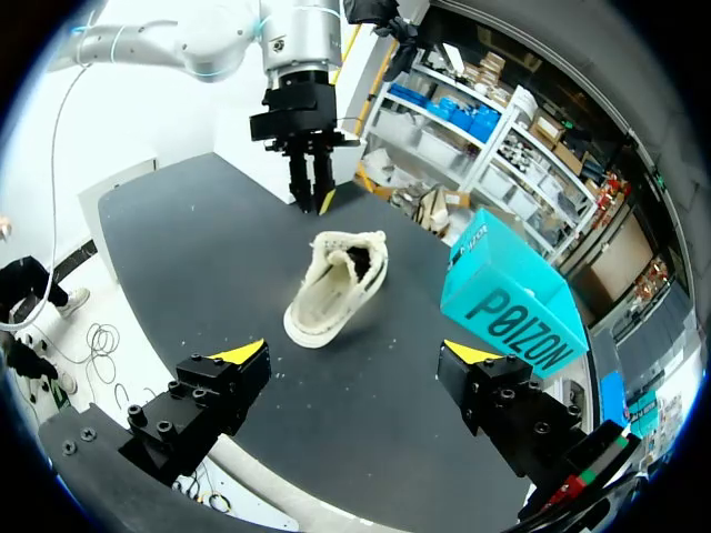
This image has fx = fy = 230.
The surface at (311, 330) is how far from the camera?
roughly 0.303 m

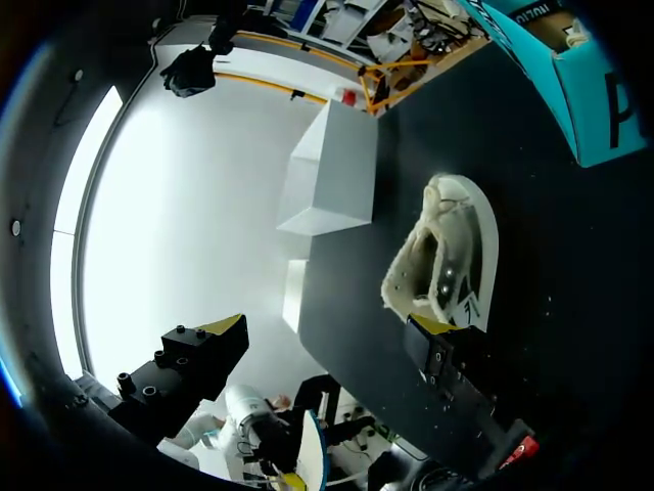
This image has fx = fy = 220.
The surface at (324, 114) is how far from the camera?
roughly 0.491 m

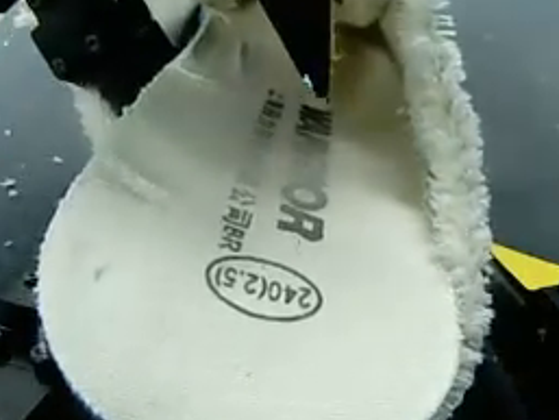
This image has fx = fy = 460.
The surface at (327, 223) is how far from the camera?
roughly 0.086 m

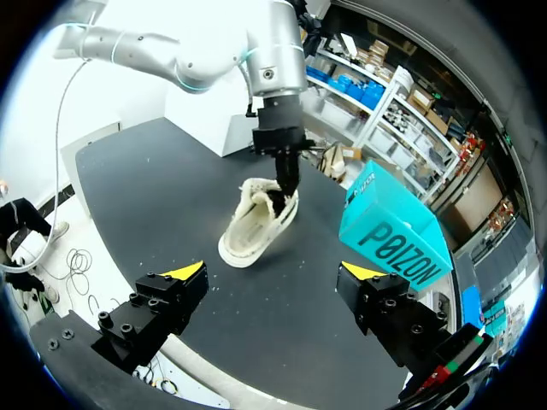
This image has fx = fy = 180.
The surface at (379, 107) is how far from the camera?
roughly 1.620 m

